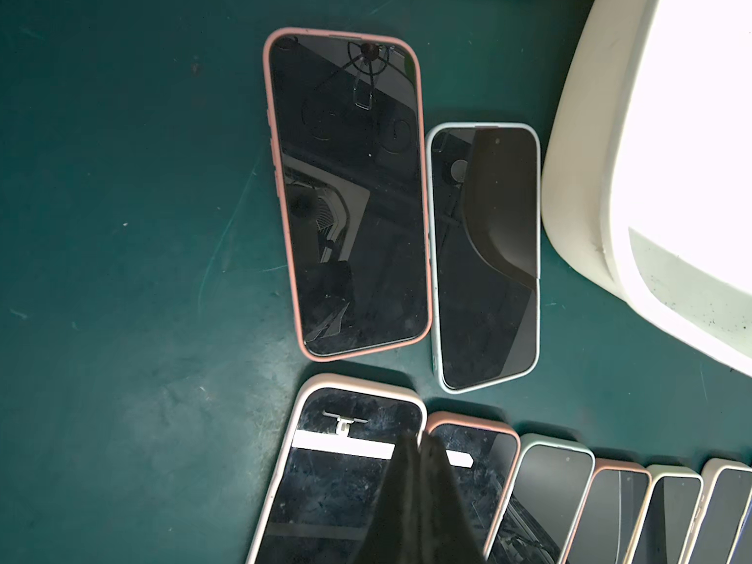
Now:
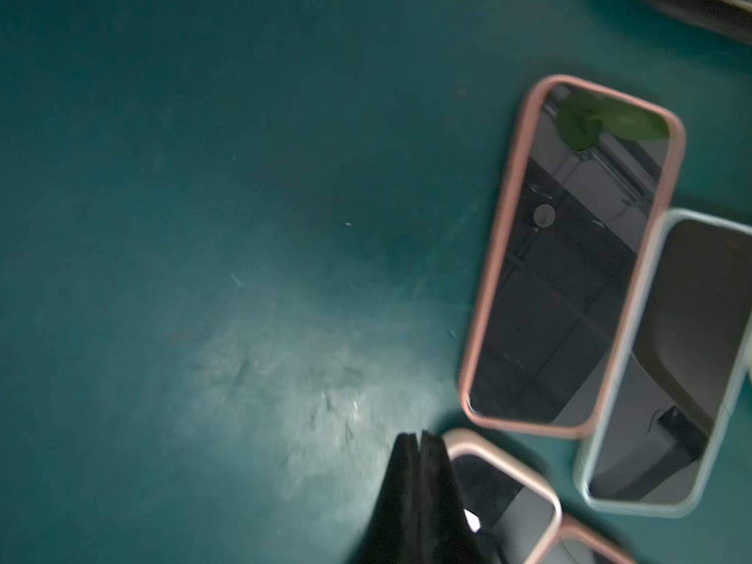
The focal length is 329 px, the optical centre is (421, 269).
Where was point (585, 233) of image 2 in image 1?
[366, 168]
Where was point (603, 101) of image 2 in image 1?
[339, 44]
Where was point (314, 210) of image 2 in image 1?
[80, 222]
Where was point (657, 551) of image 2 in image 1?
[525, 412]
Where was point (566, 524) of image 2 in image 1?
[434, 419]
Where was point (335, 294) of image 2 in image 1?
[138, 294]
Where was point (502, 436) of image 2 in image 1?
[353, 366]
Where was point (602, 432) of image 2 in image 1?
[438, 331]
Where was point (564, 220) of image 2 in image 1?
[342, 161]
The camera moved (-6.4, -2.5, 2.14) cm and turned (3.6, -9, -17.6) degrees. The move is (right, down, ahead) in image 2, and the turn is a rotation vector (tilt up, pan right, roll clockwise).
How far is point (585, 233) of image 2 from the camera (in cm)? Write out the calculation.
Same point in image 1: (366, 168)
Lens distortion: small
Corrected for the turn = (366, 168) rotated by (-3.6, 9, 17.6) degrees = (447, 187)
Disparity in x = 447 - 585 = -138 px
Pixels from centre = 447 - 421 = 26 px
Depth = (focal length * move right - pixels from centre * move ahead) / disparity = (329 * (-6.4) - 26 * 2.14) / (-138) = (-2105.6 - 55.64) / (-138) = -2161.24 / (-138) = 15.7 cm
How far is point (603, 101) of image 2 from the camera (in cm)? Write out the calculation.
Same point in image 1: (339, 44)
Lens distortion: small, but non-square pixels can throw off triangulation
Depth: about 14.6 cm
